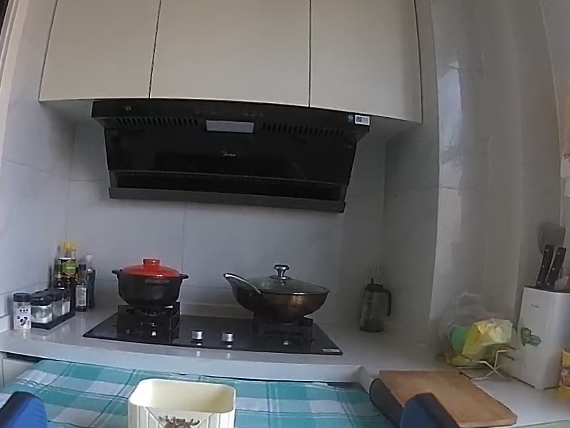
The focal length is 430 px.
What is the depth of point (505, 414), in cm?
65.7
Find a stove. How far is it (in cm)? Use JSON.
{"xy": [134, 324], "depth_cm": 132.6}
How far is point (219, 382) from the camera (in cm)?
105.4
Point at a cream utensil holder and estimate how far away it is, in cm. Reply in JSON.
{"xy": [181, 425], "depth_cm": 59.5}
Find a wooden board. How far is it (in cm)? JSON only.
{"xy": [473, 410], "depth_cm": 69.8}
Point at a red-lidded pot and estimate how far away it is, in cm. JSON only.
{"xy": [150, 283], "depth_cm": 132.0}
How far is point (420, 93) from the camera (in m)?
1.214
